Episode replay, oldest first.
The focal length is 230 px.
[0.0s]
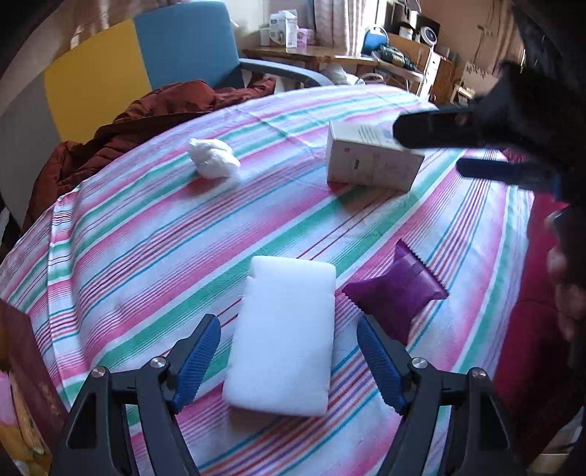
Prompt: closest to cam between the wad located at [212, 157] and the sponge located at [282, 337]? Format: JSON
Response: {"result": "sponge"}

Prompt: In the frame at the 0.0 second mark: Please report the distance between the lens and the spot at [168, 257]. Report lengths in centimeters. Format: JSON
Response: {"result_cm": 16.8}

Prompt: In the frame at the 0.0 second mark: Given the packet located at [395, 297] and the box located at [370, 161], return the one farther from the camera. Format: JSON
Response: {"result": "box"}

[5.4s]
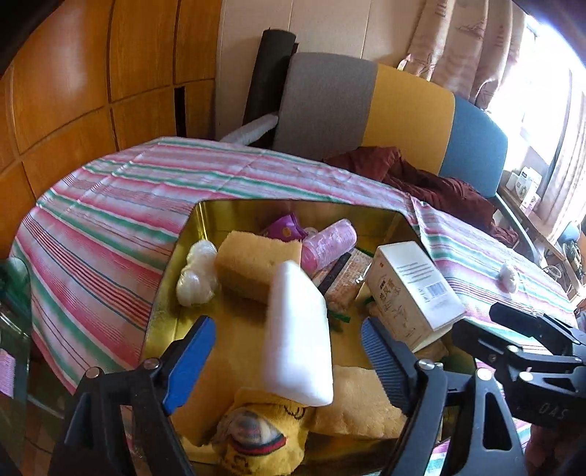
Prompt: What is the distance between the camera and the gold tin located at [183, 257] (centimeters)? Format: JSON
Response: {"result_cm": 21.7}

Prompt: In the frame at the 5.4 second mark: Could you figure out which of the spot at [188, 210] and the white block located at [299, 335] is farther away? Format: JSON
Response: {"result": "spot at [188, 210]"}

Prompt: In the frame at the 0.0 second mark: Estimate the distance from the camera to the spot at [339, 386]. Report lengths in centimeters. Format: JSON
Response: {"result_cm": 12.0}

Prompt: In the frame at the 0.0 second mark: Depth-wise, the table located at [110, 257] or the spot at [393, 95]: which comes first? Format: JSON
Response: {"result": "table located at [110, 257]"}

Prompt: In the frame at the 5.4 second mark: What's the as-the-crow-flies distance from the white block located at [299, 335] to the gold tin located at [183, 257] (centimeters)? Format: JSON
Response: {"result_cm": 15.6}

